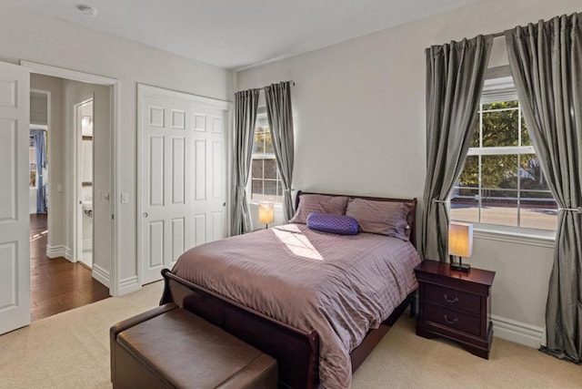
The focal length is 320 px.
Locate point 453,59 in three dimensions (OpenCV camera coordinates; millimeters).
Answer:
(1420, -1178, 2797)

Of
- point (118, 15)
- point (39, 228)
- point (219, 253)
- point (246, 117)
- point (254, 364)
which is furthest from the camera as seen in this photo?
point (39, 228)

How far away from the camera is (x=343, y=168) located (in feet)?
12.2

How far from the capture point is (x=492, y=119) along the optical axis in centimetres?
287

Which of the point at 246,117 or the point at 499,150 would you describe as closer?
the point at 499,150

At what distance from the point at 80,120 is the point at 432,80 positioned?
4.62m

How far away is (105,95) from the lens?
3805 millimetres

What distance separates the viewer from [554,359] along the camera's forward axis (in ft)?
7.88

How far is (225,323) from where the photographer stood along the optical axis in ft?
6.79

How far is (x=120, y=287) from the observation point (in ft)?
11.8

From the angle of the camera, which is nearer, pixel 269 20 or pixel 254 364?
pixel 254 364

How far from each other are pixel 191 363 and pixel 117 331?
24.6 inches

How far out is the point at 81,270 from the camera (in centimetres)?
439

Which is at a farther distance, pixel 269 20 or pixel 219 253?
pixel 269 20

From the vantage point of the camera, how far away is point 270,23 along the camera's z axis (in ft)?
10.5

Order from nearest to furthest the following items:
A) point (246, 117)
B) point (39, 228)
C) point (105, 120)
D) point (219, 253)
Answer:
point (219, 253) → point (105, 120) → point (246, 117) → point (39, 228)

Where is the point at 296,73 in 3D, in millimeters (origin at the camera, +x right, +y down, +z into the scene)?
(64, -1553, 4105)

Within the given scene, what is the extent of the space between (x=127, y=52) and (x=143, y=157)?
3.81 ft

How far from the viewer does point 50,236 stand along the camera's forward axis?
4863 millimetres

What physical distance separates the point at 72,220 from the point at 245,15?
12.4ft

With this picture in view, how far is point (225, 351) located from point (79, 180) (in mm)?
4128

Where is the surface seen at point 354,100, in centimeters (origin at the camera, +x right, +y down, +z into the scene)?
(71, -105, 359)

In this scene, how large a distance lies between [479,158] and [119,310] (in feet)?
12.4
